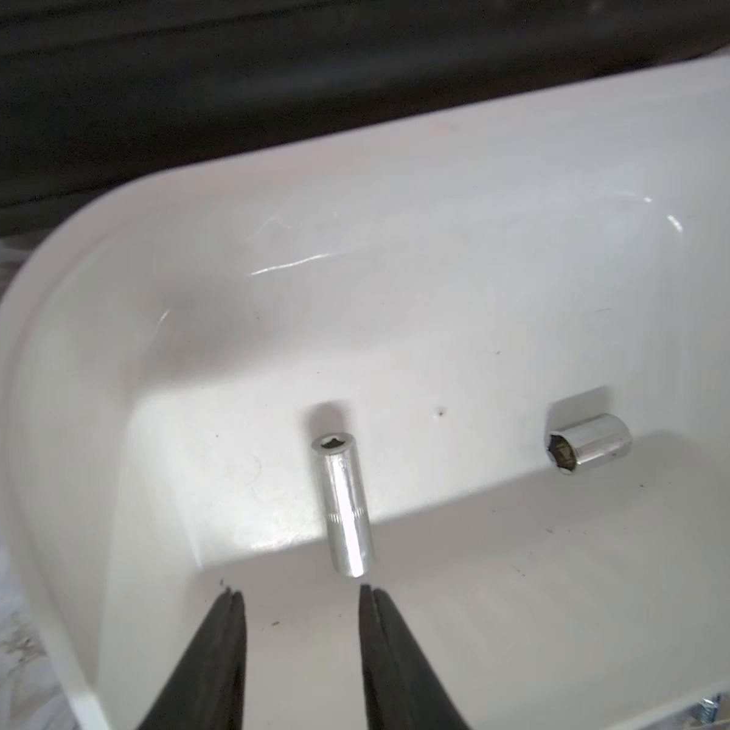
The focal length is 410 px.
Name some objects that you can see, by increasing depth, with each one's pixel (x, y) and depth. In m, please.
silver metal socket: [337, 468]; 0.157 m
silver metal socket: [603, 438]; 0.160 m

